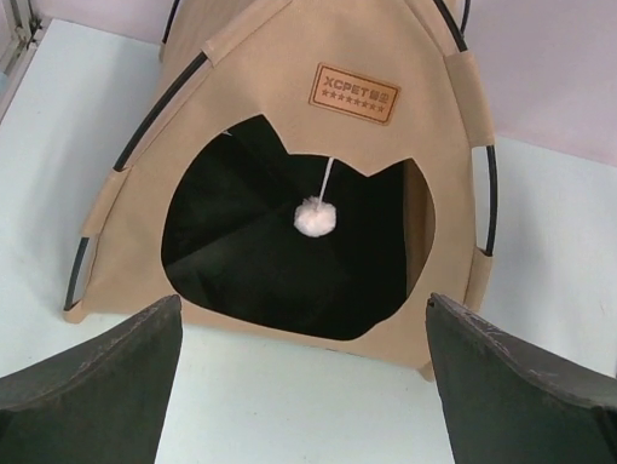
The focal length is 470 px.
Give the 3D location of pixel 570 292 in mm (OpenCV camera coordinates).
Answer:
(390, 90, 694)

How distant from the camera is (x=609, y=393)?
2.79 inches

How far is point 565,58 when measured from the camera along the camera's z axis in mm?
701

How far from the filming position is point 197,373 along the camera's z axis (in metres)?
0.486

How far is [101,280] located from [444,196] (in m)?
0.316

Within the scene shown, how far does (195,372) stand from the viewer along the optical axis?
48.6 centimetres

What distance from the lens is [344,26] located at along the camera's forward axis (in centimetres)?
34.3

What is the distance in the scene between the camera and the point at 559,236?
748 mm

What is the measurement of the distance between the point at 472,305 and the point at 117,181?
336mm

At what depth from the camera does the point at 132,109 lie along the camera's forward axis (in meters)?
0.632

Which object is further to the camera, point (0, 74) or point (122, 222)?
point (0, 74)

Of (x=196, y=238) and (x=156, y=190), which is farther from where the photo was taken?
(x=196, y=238)

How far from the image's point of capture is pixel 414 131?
1.231 feet

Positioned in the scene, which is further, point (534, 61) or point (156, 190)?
point (534, 61)

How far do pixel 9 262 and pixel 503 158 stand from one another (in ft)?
2.408

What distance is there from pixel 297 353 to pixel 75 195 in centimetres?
31.3

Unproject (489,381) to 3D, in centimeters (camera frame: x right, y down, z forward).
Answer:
(3.8, 3.1, 9.7)

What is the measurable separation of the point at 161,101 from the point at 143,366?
24.6cm

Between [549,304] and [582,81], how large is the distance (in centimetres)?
35.2

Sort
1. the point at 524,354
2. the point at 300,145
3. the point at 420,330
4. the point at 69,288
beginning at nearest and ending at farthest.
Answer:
the point at 524,354 < the point at 300,145 < the point at 69,288 < the point at 420,330

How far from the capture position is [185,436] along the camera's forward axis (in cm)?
45.3

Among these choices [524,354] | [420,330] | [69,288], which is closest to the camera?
[524,354]

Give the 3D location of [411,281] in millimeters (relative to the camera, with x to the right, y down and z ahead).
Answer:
(105, 50, 477)
